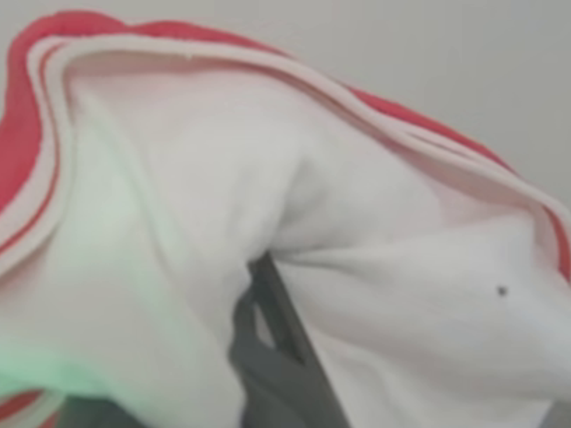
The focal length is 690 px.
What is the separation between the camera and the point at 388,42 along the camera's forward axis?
18.62 inches

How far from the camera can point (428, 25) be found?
1.513 feet

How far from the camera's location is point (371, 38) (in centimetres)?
47.2

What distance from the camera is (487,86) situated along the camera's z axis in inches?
18.97
